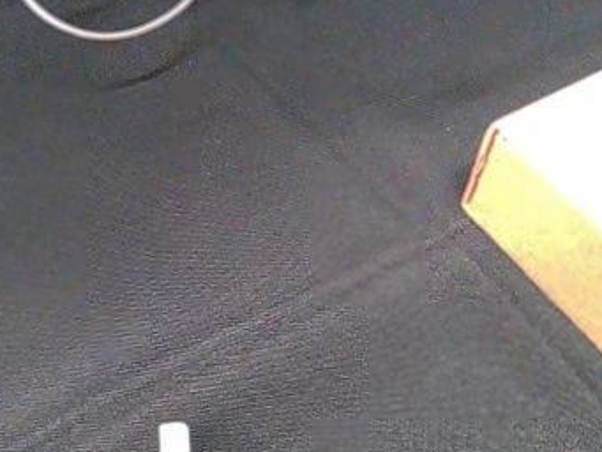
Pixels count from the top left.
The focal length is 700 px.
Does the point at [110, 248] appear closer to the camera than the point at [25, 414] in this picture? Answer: No
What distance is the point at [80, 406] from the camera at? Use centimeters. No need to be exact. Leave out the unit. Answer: 20
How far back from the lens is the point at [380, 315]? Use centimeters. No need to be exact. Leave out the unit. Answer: 23
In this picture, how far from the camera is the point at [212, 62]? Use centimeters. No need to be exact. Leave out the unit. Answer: 30
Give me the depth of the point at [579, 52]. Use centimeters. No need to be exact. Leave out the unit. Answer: 32
